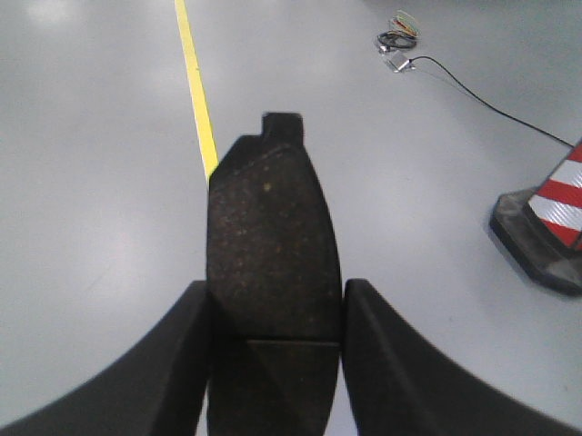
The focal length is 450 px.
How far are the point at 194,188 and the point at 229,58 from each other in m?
0.905

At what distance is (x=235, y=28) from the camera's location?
7.886 ft

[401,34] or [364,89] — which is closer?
[364,89]

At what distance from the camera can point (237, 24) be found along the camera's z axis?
2438mm

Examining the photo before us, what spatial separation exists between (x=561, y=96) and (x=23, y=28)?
2690 mm

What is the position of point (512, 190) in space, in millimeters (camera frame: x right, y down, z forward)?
(816, -29, 1562)

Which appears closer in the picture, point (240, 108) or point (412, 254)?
point (412, 254)

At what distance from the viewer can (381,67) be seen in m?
2.134

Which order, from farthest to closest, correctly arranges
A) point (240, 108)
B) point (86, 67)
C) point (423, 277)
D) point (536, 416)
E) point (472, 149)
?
point (86, 67) → point (240, 108) → point (472, 149) → point (423, 277) → point (536, 416)

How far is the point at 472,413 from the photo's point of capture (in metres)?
0.070

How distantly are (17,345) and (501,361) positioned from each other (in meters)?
1.230

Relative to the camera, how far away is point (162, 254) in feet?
4.455

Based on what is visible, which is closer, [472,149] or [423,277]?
[423,277]

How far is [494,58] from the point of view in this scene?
2186mm

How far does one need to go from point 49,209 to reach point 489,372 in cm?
139.4

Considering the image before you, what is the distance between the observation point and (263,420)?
117 mm

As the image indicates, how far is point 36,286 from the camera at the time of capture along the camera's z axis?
4.205ft

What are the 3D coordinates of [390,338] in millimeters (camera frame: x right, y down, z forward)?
(24, 30, 96)

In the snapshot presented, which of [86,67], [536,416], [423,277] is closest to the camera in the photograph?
[536,416]

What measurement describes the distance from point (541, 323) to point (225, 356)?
4.399ft

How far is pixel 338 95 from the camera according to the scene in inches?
77.38

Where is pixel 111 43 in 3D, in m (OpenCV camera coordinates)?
(-0.847, -0.794, 2.296)

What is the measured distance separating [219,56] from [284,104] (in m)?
0.507
